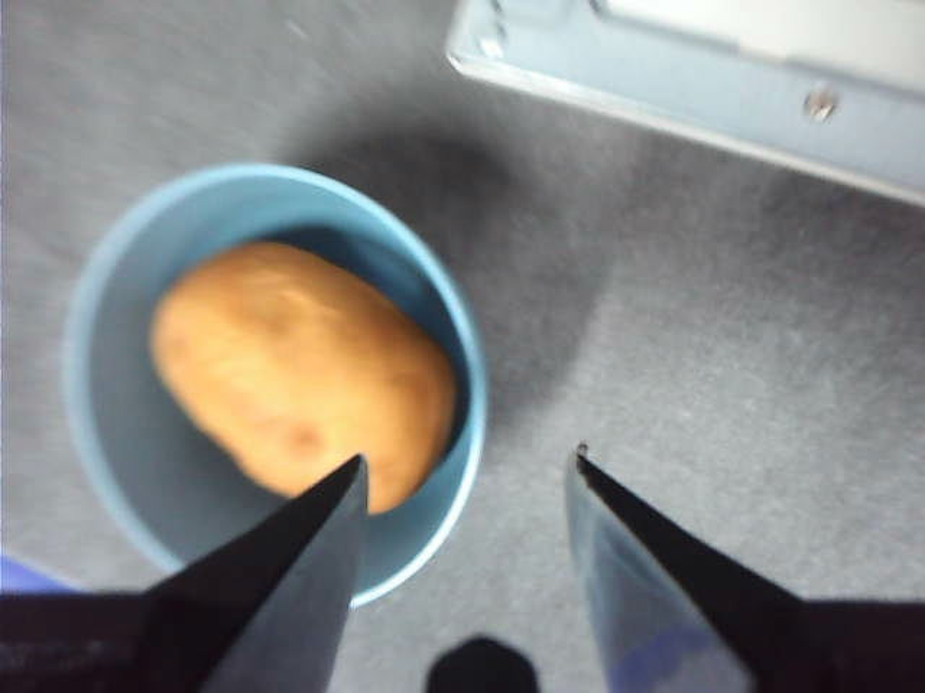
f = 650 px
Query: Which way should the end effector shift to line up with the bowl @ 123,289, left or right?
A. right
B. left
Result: B.
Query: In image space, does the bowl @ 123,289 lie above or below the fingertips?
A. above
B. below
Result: A.
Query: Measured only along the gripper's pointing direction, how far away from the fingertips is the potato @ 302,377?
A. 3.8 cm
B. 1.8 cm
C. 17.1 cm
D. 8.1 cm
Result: A.
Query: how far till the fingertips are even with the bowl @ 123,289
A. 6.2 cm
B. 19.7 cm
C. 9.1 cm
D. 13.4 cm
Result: A.
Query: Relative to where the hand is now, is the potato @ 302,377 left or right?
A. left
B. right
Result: A.
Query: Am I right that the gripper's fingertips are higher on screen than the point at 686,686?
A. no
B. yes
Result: B.
